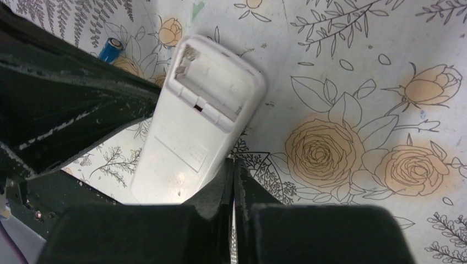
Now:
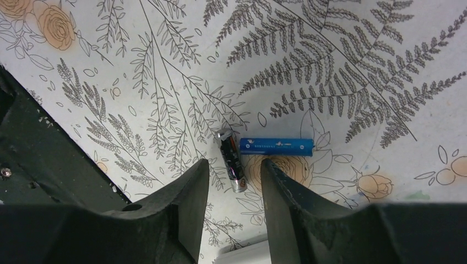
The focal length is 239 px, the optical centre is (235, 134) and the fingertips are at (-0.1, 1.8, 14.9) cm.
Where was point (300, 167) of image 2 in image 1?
[128, 64]
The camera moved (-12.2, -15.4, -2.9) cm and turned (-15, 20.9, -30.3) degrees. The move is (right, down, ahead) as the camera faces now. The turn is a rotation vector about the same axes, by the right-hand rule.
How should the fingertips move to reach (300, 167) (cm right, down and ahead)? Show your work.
Same point in image 1: (128, 64)
Lens distortion: small
Without the rotation = (128, 64) rotated by (15, -20.9, 30.3) degrees = (69, -139)
Parallax in y = -139 - 167 = -306 px
Pixels from centre = -139 - 134 = -273 px
Depth = (focal length · move down - pixels from centre · move ahead) / parallax = (239 · (-15.4) - (-273) · (-2.9)) / (-306) = (-3680.6 - 791.7) / (-306) = -4472.3 / (-306) = 14.6 cm
Right of the camera = (x - centre x) · depth / focal length = (300 - 235) · 14.6 / 239 = 4.0 cm
Down from the camera = (y - centre y) · depth / focal length = (167 - 134) · 14.6 / 239 = 2.0 cm
Offset = (right, down, depth) - fingertips = (4.0, 2.0, 14.6) - (-0.1, 1.8, 14.9) = (4.1, 0.2, -0.3) cm
Between the fingers? maybe
